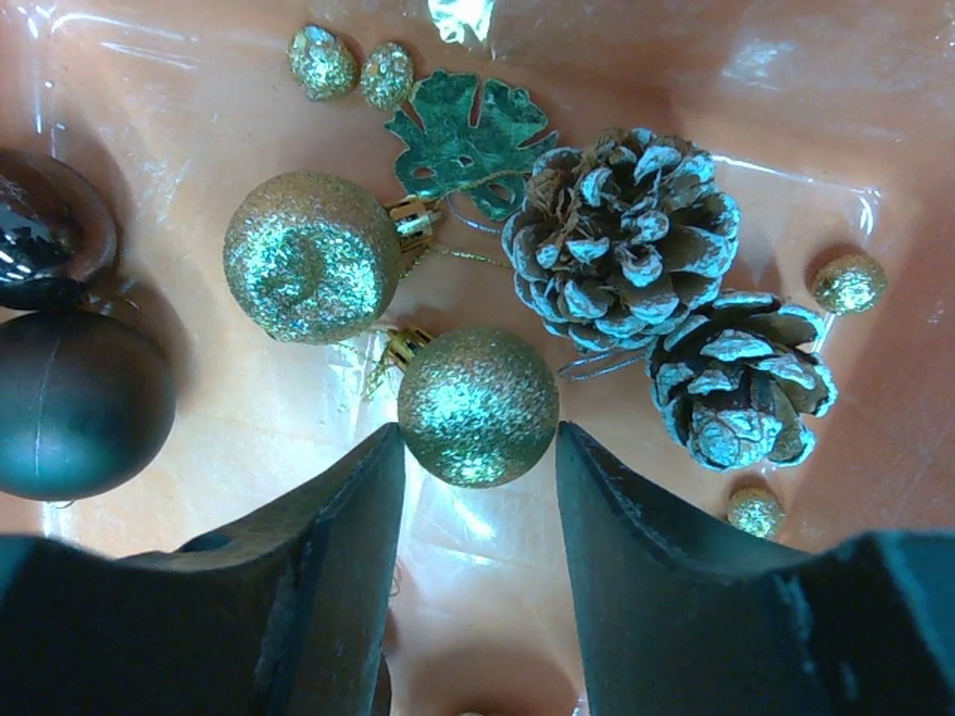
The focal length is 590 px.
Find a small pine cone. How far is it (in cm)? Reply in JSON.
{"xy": [621, 242], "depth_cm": 10.0}
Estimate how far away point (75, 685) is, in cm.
3.6
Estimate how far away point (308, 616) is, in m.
0.07
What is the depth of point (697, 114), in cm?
12.8
